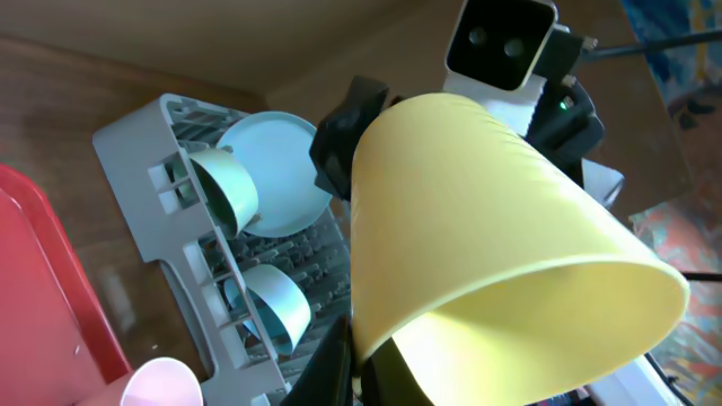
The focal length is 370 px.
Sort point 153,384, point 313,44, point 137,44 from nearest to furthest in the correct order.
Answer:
point 153,384
point 137,44
point 313,44

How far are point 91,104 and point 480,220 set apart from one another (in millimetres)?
517

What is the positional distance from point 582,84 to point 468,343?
2.748 ft

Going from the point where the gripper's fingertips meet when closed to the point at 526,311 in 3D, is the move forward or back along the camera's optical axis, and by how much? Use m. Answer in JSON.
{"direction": "forward", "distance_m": 0.032}

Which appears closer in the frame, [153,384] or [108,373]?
[153,384]

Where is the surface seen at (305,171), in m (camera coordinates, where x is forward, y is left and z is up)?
(0.549, 0.085, 0.048)

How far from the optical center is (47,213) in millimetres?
325

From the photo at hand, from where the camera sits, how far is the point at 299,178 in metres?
0.549

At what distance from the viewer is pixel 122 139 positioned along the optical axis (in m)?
0.405

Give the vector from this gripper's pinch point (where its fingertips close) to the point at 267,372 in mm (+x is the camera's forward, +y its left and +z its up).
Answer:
(300, 101, -149)

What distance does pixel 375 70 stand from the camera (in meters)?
0.862

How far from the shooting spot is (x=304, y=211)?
540mm

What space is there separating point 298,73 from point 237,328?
2.149 feet

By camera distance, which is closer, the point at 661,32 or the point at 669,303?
the point at 669,303

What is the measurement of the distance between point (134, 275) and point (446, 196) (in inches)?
16.38

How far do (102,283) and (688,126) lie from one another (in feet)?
8.913

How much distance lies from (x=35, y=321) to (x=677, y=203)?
2.749 metres

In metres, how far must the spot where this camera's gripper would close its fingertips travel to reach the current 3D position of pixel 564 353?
0.069

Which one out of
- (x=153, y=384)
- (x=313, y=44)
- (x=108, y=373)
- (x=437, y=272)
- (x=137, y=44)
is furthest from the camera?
(x=313, y=44)

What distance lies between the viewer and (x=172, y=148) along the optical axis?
0.393 m

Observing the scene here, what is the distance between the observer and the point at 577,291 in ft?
0.367

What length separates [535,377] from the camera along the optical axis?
118 mm

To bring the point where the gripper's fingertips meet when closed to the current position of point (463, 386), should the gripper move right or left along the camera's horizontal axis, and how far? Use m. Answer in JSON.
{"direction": "right", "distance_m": 0.036}

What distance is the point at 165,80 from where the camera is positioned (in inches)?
22.99

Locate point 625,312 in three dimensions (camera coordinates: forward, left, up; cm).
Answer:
(9.9, -7.2, -3.0)

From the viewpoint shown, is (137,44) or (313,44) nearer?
(137,44)

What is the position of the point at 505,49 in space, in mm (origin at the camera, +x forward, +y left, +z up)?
(177, -70, 76)
